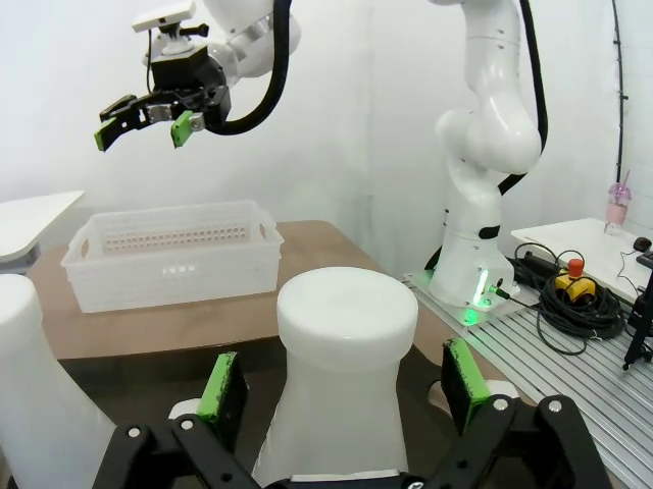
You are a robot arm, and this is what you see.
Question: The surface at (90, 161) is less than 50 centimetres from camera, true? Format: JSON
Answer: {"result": false}

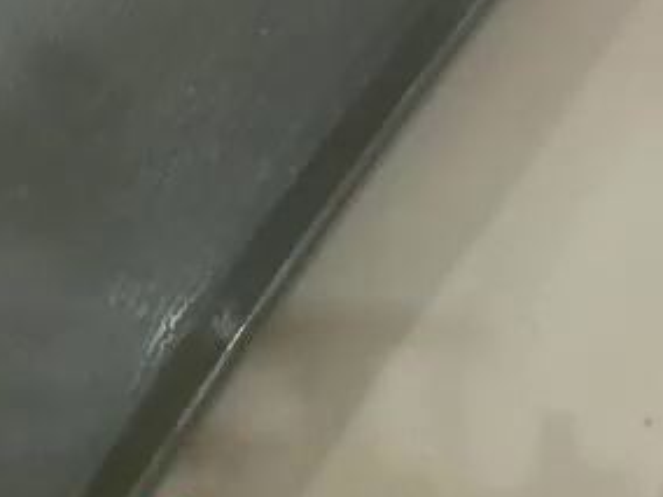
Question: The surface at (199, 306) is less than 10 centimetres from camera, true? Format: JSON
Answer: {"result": false}

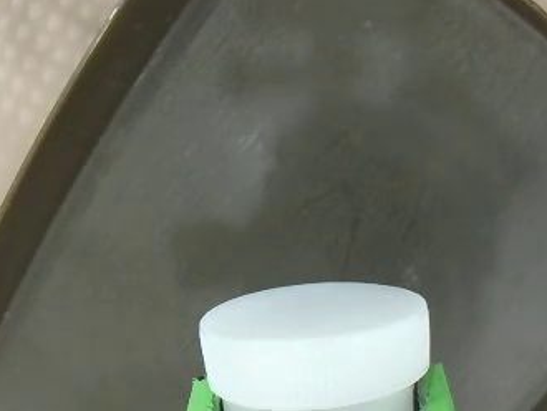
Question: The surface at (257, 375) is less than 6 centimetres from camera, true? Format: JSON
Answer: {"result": false}

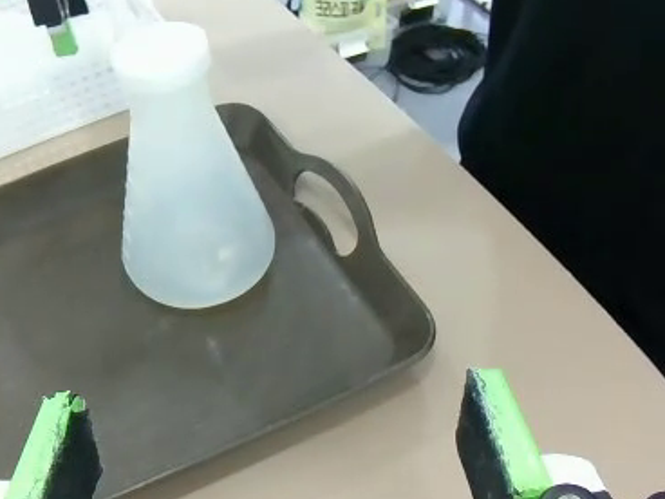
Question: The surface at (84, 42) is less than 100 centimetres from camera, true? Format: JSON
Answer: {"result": true}

